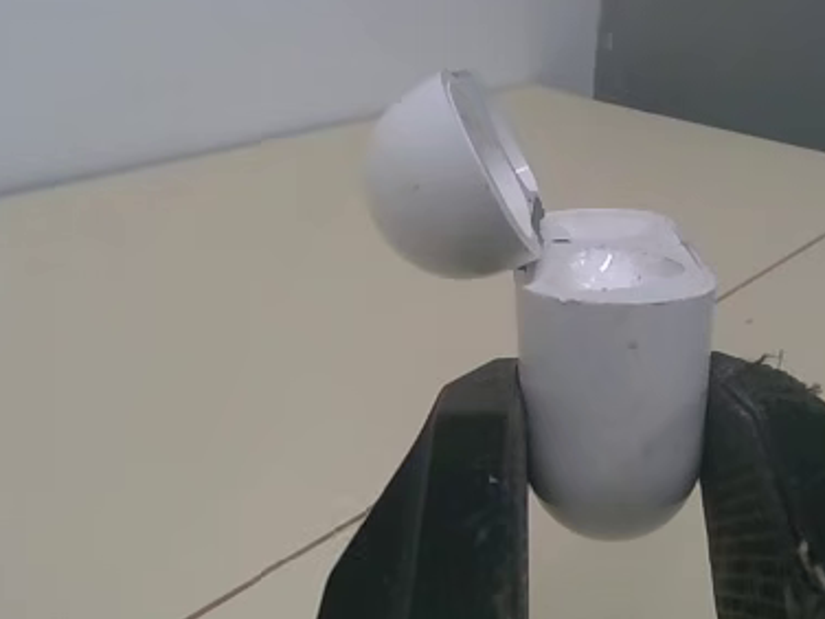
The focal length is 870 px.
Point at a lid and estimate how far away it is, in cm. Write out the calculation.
Location: (450, 192)
Opposite edges: (406, 96), (489, 273)
Size in pixels = √((489 − 406)² + (273 − 96)²) = 195 px
Actual size ≈ 1.9 cm
Depth = focal length × actual size ÷ size in pixels = 870 × 1.9 ÷ 195 = 8.5 cm
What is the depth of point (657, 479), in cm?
8.5
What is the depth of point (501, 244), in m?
0.082
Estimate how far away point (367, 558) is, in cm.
6.6
